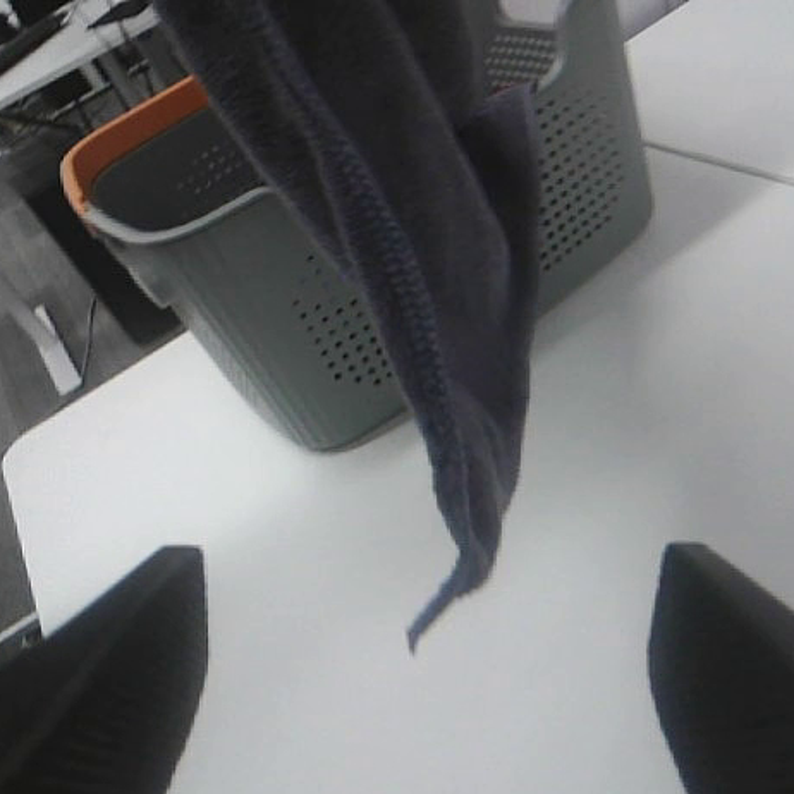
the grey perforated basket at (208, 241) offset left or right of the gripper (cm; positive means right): -11
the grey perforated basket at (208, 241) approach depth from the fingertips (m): 0.34
